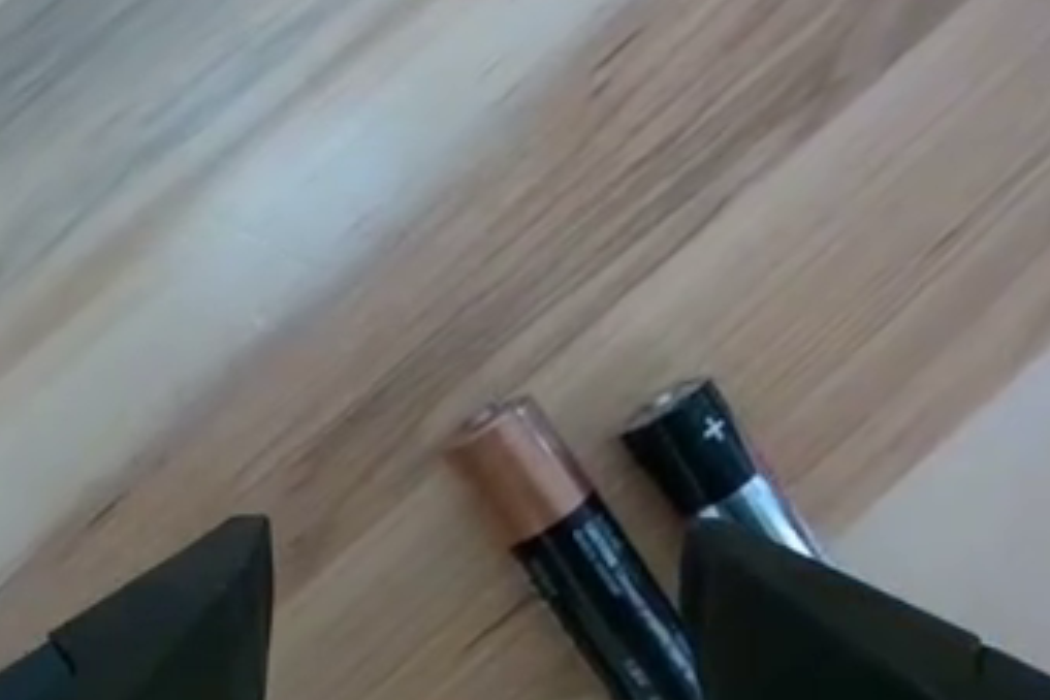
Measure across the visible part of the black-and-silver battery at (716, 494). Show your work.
True size ≈ 1.2 cm
Opposite edges: (682, 516), (760, 466)
Apparent size = sqrt((760 - 682)^2 + (516 - 466)^2) = 93 px
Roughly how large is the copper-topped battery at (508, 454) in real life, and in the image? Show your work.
True size ≈ 1.7 cm
Opposite edges: (480, 414), (555, 520)
Apparent size = sqrt((555 - 480)^2 + (520 - 414)^2) = 130 px
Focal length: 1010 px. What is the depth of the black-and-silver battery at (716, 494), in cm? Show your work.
Depth = focal length * true size / apparent size = 1010 * 1.2 / 93 = 13.0 cm
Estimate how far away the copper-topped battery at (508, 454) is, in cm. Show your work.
Depth = focal length * true size / apparent size = 1010 * 1.7 / 130 = 13.2 cm
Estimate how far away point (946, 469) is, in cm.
13.4
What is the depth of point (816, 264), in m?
0.133
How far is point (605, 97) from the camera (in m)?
0.132
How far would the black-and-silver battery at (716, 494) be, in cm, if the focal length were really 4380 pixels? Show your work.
Depth = focal length * true size / apparent size = 4380 * 1.2 / 93 = 56.5 cm
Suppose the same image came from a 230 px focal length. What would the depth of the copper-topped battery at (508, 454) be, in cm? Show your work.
Depth = focal length * true size / apparent size = 230 * 1.7 / 130 = 3.0 cm
